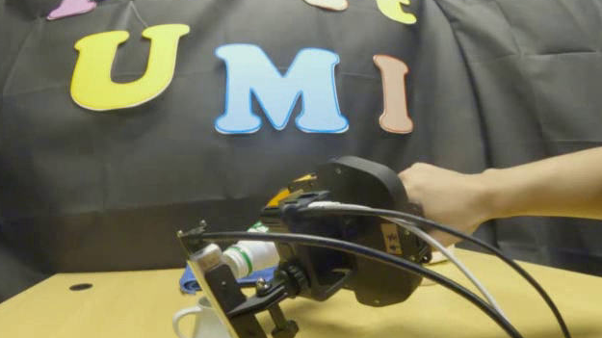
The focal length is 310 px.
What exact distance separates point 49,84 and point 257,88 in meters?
0.667

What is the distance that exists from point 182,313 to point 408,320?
32.0 centimetres

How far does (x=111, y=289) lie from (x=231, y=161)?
485 mm

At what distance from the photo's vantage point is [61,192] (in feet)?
2.212

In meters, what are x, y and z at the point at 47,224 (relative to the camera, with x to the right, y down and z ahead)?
(-0.721, 0.133, 0.650)

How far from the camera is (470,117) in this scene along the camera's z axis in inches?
39.12

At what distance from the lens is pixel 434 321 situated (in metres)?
0.370

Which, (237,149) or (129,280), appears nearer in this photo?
(129,280)

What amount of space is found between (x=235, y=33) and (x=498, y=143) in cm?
94.3

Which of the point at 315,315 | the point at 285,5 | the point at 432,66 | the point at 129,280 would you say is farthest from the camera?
the point at 432,66

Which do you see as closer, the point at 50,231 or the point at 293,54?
the point at 50,231

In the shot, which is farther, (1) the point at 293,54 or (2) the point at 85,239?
(1) the point at 293,54

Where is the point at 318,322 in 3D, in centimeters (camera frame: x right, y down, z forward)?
(2.9, 25.2, 39.8)

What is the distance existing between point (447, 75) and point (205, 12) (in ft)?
2.899

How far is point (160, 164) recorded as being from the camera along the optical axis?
0.768 metres

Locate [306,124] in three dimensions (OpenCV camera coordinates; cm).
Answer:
(1.8, -15.0, 90.1)

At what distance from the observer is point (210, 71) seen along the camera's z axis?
0.850 meters

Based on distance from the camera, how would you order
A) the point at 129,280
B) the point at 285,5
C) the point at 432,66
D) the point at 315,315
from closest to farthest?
the point at 315,315, the point at 129,280, the point at 285,5, the point at 432,66

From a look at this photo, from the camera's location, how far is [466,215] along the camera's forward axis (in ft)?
0.902

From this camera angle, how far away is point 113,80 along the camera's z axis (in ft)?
2.495

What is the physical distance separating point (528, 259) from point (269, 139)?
35.09 inches

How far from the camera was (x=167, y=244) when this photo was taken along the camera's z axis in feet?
2.452

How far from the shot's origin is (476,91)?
100.2 cm
